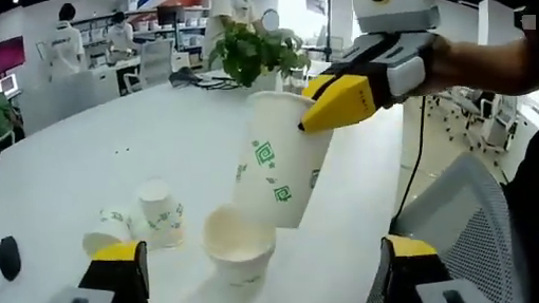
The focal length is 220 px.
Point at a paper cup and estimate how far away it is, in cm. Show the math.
Position in the image: (282, 156)
Edge pixels: (272, 224), (294, 94)
Apparent span = sqrt((294 - 272)**2 + (224 - 94)**2) = 132 px
Actual span ~ 8.5 cm
Distance from the camera = focal length * actual span / apparent span = 220 * 8.5 / 132 = 14.2 cm
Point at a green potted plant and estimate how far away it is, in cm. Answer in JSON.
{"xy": [249, 54], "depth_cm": 74.2}
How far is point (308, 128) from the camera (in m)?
0.13
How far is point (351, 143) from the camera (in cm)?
55.7
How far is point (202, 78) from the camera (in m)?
1.19
